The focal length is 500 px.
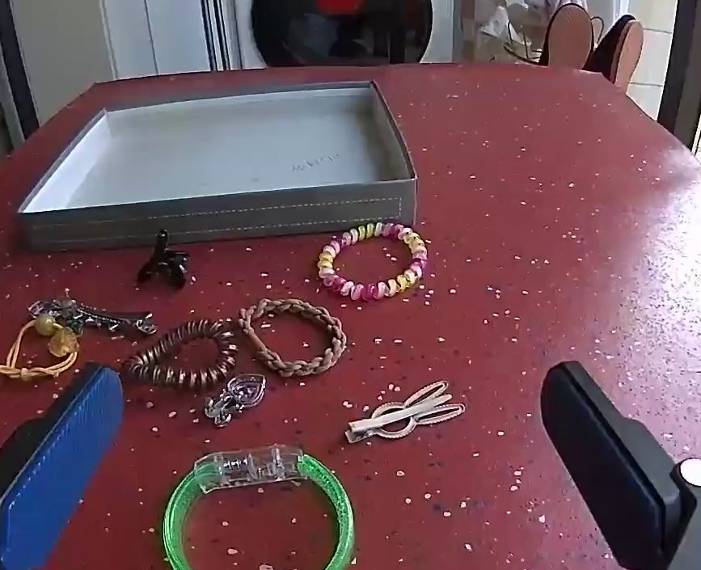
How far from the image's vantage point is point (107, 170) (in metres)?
0.422

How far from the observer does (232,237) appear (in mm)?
337

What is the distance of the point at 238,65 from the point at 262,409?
1.306 metres

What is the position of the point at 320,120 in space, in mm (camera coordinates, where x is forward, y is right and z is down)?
(481, -30, -164)

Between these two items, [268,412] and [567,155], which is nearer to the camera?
[268,412]

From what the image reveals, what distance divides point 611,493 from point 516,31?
1.183 metres

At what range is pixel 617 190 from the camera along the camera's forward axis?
0.377 metres

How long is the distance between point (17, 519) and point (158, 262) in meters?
0.251

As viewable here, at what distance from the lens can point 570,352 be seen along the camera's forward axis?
0.831ft

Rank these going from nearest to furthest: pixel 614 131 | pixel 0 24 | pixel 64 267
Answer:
pixel 64 267 → pixel 614 131 → pixel 0 24

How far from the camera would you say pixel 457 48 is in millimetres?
1320

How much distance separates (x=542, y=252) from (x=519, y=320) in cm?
6.9

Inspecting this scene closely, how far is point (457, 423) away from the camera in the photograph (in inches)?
8.89

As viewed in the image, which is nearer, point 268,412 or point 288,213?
point 268,412

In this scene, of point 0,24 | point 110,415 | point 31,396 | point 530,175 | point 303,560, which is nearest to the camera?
point 110,415

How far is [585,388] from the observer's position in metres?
0.089

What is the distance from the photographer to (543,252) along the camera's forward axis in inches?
12.54

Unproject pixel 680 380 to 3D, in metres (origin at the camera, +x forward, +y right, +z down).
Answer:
(0.229, 0.182, 0.058)

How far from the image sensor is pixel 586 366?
0.803ft

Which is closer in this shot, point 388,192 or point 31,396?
point 31,396

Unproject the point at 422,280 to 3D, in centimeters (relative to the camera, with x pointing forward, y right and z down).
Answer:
(30.2, 4.4, -0.2)

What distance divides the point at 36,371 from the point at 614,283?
0.352 m

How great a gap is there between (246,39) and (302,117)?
37.86 inches
